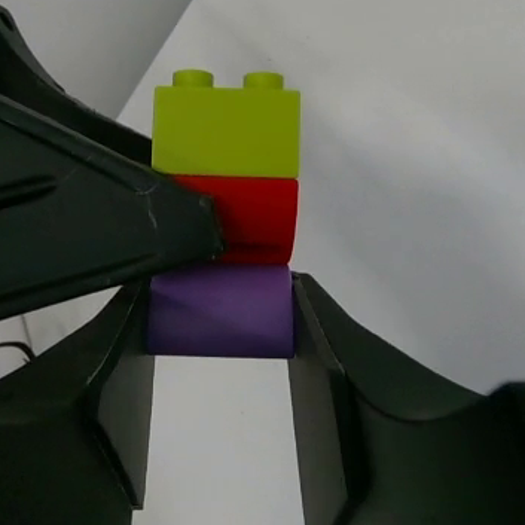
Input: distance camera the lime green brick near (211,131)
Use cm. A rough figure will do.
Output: ~13 cm
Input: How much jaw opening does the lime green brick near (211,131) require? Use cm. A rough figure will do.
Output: ~2 cm
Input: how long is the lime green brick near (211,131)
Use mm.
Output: ~32 mm
